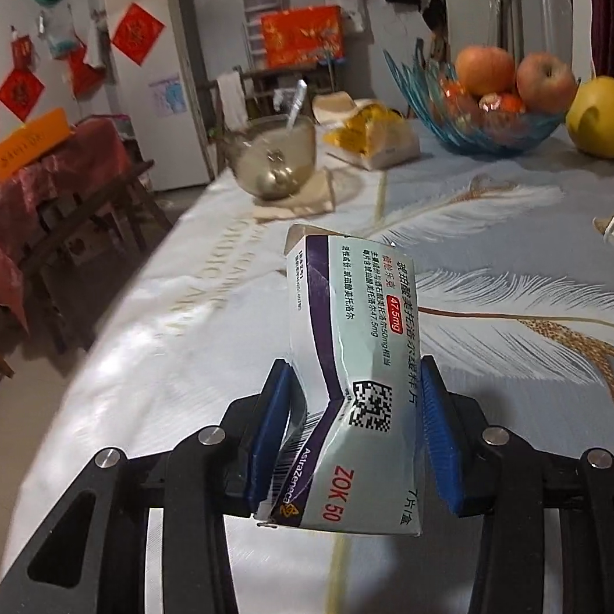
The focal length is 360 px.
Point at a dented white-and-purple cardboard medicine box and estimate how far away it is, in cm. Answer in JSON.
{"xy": [349, 468], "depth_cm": 9.1}
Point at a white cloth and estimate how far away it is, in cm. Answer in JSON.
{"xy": [230, 81], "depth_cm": 172.0}
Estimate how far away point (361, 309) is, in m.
0.117
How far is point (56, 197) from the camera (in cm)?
102.2
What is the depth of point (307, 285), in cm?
11.9
